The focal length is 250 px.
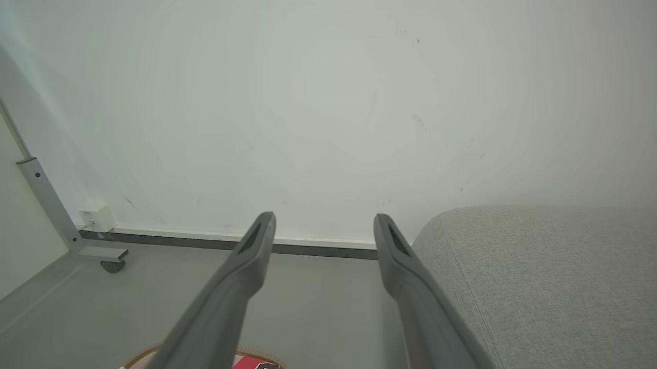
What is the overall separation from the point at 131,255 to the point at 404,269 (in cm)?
106.8

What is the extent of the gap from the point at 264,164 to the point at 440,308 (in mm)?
675

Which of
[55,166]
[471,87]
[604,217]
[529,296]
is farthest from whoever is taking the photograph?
[55,166]

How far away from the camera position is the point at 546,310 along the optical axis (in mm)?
232

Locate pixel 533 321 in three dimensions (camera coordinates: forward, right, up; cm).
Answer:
(22.9, 19.6, -11.1)

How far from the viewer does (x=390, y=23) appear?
19.46 inches

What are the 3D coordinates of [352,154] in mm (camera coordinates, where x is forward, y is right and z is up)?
(643, 64, 131)

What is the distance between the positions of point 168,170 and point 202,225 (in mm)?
205

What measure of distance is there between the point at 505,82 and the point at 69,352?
1177 millimetres

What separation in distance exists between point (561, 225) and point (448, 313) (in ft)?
1.279

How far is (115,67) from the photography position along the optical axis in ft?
2.015

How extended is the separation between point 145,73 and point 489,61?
80.4cm

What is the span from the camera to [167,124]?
0.674 metres

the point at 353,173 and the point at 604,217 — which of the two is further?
the point at 353,173

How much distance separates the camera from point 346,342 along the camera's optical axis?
1.892 ft

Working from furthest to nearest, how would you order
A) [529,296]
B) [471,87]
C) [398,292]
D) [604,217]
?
[471,87]
[604,217]
[529,296]
[398,292]

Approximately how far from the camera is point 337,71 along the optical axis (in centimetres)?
55.3

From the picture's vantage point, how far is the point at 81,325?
62.6 cm

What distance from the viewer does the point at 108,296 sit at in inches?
27.82

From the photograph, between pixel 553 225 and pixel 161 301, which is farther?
pixel 161 301

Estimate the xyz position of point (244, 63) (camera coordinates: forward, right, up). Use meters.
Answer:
(0.572, -0.194, 0.327)

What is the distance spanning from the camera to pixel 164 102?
64.4 centimetres
